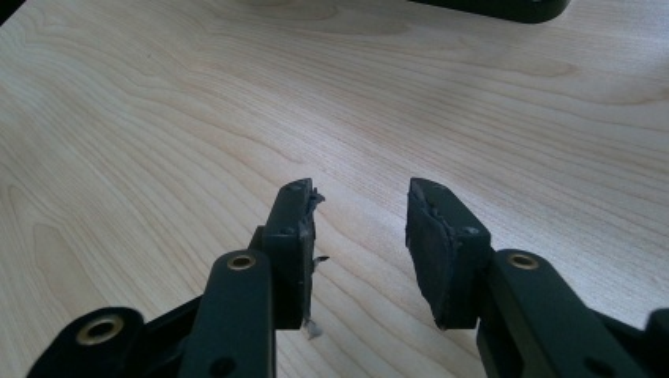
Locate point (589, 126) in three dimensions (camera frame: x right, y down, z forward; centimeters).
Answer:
(10.2, -2.5, 13.5)

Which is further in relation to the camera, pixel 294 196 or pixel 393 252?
pixel 393 252

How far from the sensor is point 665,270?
110 millimetres

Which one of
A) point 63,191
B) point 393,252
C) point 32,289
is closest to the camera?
point 393,252

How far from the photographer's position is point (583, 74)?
0.145 meters

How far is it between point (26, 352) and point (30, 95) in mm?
235

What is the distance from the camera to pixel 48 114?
0.925ft

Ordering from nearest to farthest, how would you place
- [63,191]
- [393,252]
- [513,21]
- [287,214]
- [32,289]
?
1. [287,214]
2. [393,252]
3. [513,21]
4. [32,289]
5. [63,191]

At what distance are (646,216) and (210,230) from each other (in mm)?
182

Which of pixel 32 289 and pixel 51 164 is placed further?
pixel 51 164

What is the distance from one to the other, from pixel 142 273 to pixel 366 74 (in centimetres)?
16.0

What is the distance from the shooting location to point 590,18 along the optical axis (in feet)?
0.505

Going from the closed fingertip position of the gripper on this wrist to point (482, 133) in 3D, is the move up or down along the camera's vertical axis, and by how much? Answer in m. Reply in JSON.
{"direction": "up", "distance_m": 0.031}

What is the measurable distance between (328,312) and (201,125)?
14.1cm

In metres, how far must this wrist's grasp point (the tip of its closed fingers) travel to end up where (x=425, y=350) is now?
0.058

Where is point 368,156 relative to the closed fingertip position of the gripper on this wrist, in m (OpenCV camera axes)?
(0.008, -0.022, 0.051)

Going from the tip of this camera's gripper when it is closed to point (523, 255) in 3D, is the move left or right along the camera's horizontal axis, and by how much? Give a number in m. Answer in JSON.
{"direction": "right", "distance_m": 0.031}

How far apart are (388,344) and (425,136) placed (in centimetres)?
9.0

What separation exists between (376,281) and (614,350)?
9.4 centimetres

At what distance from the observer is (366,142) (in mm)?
167

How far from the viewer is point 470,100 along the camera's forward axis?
6.20 inches

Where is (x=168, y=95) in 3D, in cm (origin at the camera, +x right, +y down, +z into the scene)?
(-11.5, -6.5, 23.7)

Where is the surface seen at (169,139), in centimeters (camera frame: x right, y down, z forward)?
(-10.5, -3.1, 21.8)

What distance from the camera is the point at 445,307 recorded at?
0.078m

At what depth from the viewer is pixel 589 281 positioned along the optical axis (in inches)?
4.54

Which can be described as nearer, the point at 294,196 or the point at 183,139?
the point at 294,196

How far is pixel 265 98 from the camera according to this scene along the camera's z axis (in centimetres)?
20.3
